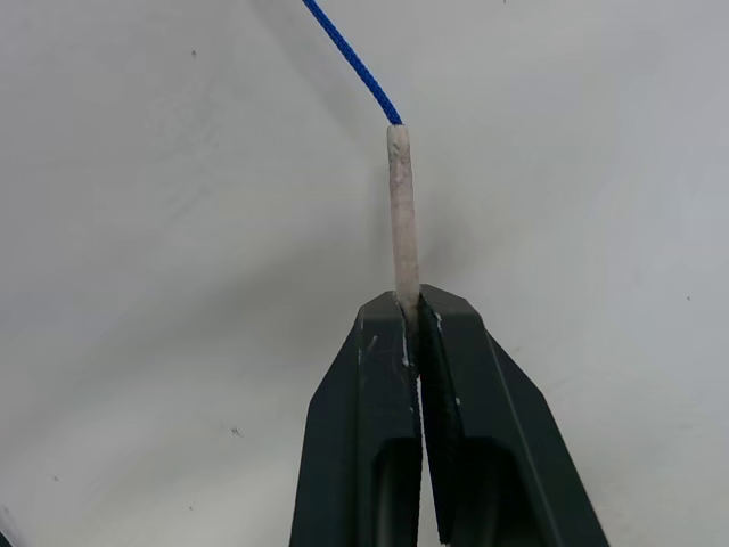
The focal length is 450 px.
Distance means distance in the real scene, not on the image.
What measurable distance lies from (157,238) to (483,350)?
0.266 ft

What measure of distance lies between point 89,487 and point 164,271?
55mm

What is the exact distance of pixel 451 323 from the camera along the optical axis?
74 millimetres

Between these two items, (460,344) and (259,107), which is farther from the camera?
(259,107)

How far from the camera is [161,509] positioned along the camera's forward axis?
0.11 meters

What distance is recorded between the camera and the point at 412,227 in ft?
0.31

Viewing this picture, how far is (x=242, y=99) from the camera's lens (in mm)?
110

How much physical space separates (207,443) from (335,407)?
60 mm

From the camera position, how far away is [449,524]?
0.07 m

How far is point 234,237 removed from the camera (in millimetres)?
109

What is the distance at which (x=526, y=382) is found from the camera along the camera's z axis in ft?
0.22

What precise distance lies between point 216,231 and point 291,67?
0.147ft

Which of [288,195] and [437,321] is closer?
[437,321]

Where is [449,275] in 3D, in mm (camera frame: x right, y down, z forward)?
(21, 1, 109)

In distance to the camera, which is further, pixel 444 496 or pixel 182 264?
pixel 182 264

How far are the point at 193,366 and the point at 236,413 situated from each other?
0.051ft

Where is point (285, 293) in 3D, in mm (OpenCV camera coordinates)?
(-19, 6, 109)

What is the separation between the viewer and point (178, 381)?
0.11m

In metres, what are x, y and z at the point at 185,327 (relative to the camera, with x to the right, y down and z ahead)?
(-0.044, 0.014, 0.108)

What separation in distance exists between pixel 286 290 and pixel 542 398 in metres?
0.06

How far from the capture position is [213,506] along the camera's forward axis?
10.8 centimetres
